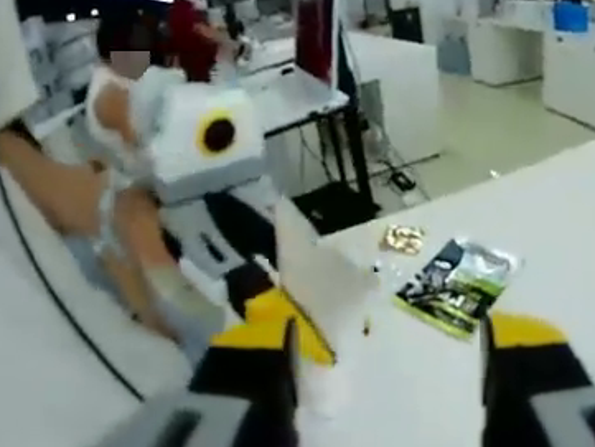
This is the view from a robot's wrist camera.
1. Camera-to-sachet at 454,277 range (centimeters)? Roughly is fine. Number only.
42
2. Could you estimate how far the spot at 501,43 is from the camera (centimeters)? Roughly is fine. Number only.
274
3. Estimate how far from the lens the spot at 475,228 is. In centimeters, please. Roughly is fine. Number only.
49
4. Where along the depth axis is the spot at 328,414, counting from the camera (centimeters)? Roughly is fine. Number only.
33
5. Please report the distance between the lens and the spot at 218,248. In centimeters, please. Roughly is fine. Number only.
20
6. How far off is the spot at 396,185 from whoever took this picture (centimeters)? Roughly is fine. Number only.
197
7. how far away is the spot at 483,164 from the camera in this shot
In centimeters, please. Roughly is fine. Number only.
191
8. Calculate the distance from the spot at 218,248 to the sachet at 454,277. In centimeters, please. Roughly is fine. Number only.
34
